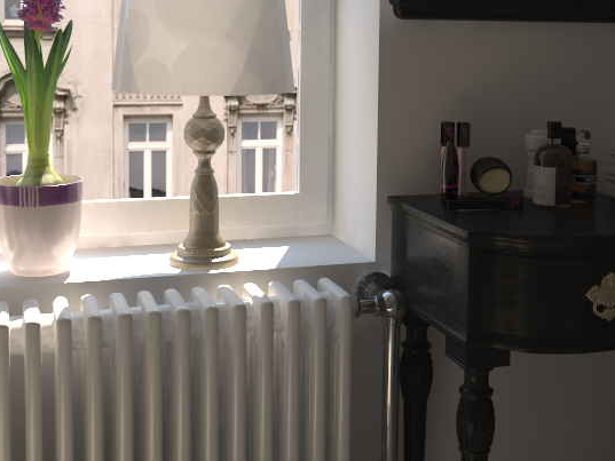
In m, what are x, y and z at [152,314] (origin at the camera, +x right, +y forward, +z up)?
(-0.25, 1.69, -0.13)

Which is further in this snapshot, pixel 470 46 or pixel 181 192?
pixel 181 192

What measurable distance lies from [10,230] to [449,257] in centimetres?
77

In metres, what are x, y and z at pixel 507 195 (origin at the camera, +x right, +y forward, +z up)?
(0.39, 1.97, 0.07)

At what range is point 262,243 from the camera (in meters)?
2.13

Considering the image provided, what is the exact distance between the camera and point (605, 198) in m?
1.94

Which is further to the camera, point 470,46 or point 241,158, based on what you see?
point 241,158

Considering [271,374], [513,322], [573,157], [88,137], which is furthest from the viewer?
[88,137]

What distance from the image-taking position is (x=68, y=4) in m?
1.95

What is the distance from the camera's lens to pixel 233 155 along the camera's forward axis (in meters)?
2.11

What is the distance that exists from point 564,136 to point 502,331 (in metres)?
0.50

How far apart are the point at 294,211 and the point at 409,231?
36 centimetres

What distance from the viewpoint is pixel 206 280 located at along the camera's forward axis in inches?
73.9

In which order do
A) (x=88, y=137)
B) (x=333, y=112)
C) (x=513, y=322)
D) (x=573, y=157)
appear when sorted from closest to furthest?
(x=513, y=322)
(x=573, y=157)
(x=88, y=137)
(x=333, y=112)

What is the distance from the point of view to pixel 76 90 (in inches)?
78.3

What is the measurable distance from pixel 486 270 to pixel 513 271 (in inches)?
1.8

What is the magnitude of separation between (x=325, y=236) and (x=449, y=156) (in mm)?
450

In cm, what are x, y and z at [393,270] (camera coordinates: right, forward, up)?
(17, 196, -8)

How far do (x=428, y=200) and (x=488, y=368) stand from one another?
0.35 meters

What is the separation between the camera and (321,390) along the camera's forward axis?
5.92ft

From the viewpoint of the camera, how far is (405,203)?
1.87 meters

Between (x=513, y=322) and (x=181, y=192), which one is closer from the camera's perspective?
(x=513, y=322)

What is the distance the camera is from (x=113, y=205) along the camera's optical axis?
2.04m
